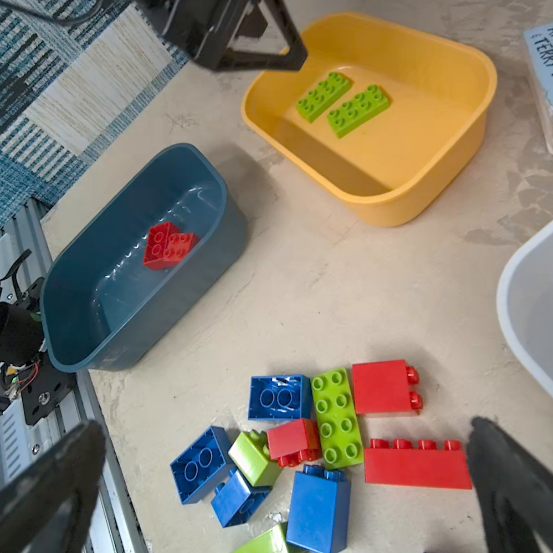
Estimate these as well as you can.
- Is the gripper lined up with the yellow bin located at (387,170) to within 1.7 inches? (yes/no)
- no
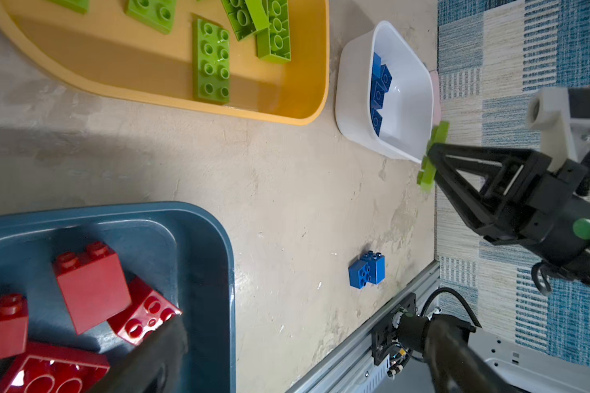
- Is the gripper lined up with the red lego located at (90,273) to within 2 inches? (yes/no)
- no
